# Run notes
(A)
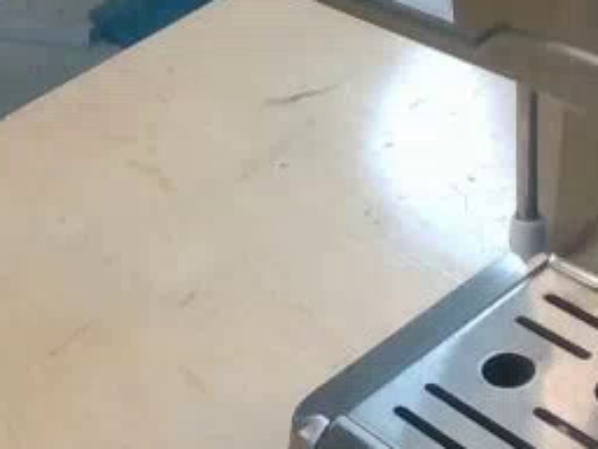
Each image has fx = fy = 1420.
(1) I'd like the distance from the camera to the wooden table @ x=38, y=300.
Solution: approximately 67.8 cm
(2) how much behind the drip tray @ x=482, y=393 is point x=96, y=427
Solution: approximately 9.4 cm
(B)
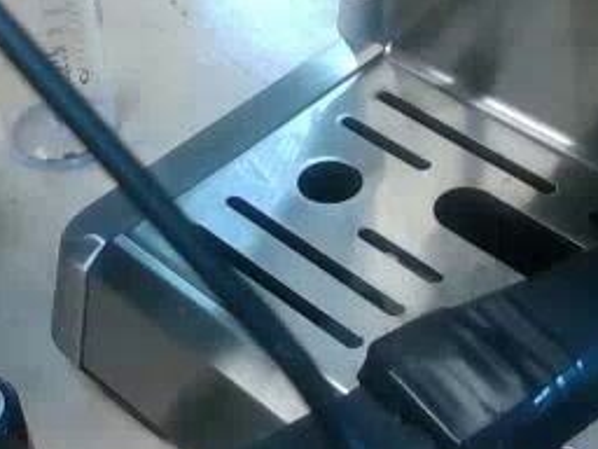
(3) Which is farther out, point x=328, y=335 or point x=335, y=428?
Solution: point x=328, y=335
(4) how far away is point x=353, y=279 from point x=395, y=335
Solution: approximately 15.8 cm
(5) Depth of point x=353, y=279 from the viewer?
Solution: approximately 38.7 cm
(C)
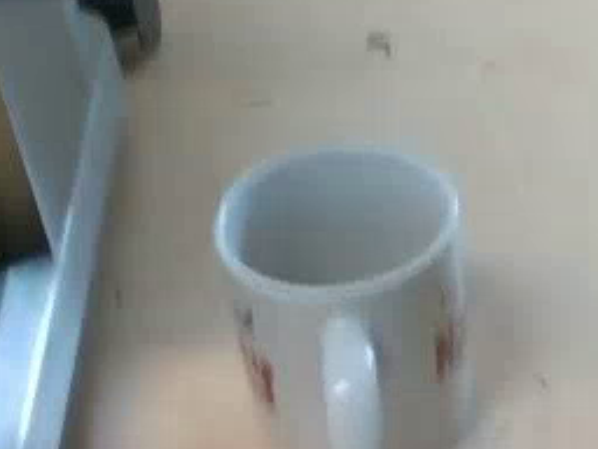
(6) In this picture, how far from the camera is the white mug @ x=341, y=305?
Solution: approximately 44.7 cm
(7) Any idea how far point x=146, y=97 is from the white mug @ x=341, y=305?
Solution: approximately 30.4 cm
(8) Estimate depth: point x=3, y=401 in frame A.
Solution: approximately 62.5 cm
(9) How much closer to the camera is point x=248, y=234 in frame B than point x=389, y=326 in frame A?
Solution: 22.8 cm
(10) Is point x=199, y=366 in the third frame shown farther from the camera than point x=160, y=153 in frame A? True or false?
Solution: false
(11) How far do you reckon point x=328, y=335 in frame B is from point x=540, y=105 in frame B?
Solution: approximately 10.0 cm
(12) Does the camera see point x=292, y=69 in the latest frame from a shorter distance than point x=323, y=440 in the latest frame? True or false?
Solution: false
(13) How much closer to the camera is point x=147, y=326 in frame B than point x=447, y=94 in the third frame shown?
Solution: 30.2 cm
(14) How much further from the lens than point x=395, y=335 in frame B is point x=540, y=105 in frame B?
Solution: approximately 19.2 cm
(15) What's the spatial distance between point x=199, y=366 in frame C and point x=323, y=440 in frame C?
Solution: approximately 9.1 cm
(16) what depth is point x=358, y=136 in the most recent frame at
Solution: approximately 67.1 cm
